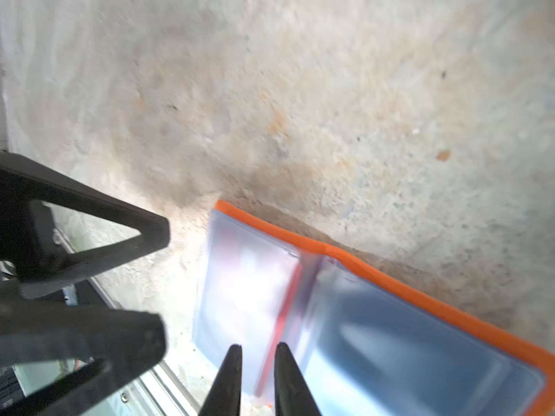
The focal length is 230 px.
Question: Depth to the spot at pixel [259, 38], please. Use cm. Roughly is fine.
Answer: 12 centimetres

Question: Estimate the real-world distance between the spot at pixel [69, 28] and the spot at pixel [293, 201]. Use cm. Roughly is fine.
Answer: 25 centimetres

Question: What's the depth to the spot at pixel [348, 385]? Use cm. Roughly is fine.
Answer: 10 centimetres

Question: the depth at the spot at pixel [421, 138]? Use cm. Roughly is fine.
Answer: 9 centimetres

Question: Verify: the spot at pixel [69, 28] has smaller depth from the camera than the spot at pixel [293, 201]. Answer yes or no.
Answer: No

